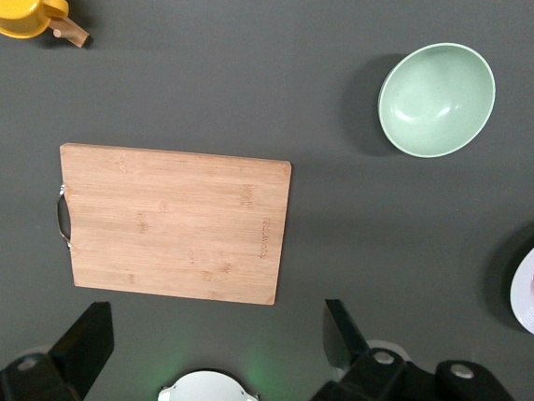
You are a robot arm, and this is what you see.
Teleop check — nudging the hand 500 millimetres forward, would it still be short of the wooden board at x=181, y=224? No
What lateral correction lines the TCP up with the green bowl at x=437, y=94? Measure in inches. It's 10.3 inches to the right.
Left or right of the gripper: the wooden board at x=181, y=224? Pretty sure it's left.
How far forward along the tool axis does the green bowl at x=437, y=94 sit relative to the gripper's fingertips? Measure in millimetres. 315 millimetres.
